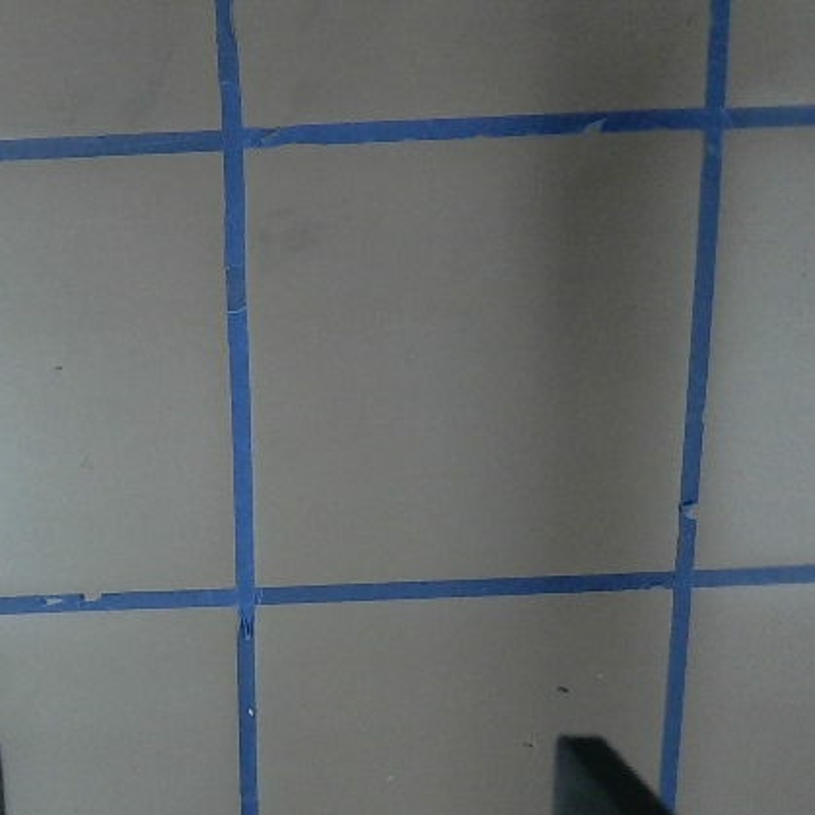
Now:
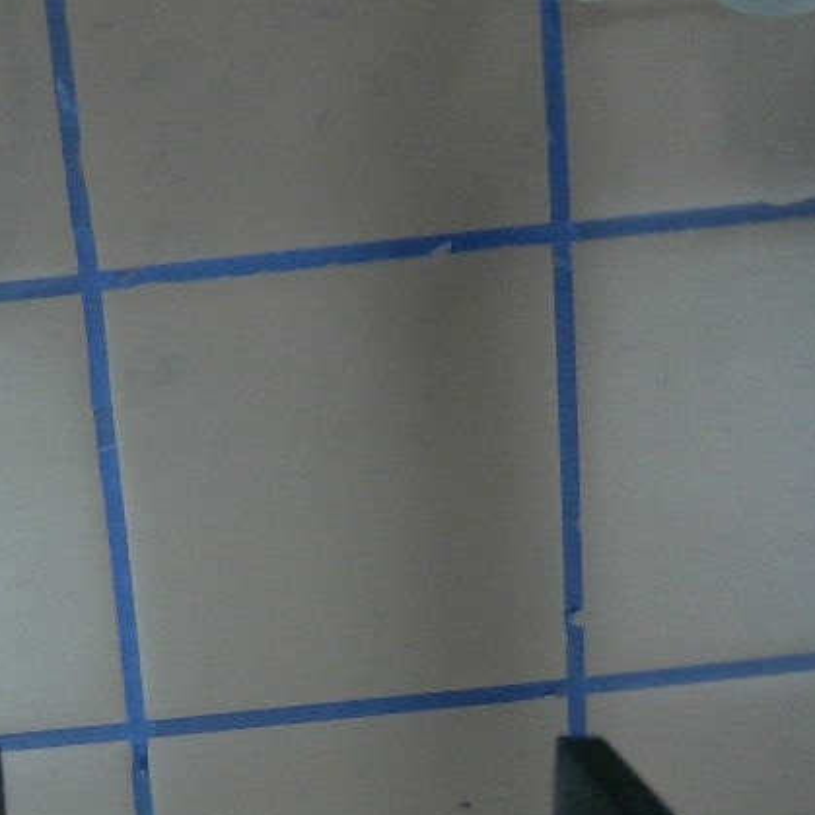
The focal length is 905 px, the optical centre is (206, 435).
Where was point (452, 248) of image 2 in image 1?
[603, 127]
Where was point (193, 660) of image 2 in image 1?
[304, 531]
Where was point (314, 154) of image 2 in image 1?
[472, 18]
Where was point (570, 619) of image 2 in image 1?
[684, 511]
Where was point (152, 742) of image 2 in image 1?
[259, 608]
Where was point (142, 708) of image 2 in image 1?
[252, 576]
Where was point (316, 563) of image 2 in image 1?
[435, 441]
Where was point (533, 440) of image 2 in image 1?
[665, 329]
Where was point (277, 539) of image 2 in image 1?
[398, 415]
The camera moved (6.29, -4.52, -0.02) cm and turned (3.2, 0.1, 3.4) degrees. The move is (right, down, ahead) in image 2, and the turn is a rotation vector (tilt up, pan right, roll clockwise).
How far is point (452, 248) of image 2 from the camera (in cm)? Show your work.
Match in image 1: (603, 127)
Lens distortion: small
With the camera's turn undone = (603, 127) rotated by (-3.2, -0.1, -3.4) degrees = (577, 160)
Disparity in x = 577 - 452 = 125 px
Pixels from centre = 577 - 206 = 371 px
Depth = (focal length × move right - pixels from centre × move ahead) / disparity = (905 × 6.29 - 371 × (-0.02)) / 125 = (5692.45 - (-7.42)) / 125 = 5699.87 / 125 = 45.6 cm
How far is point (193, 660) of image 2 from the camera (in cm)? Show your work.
Match in image 1: (304, 531)
Lens distortion: small
With the camera's turn undone = (304, 531) rotated by (-3.2, -0.1, -3.4) degrees = (310, 576)
Disparity in x = 310 - 193 = 117 px
Pixels from centre = 310 - 206 = 104 px
Depth = (focal length × move right - pixels from centre × move ahead) / disparity = (905 × 6.29 - 104 × (-0.02)) / 117 = (5692.45 - (-2.08)) / 117 = 5694.53 / 117 = 48.7 cm
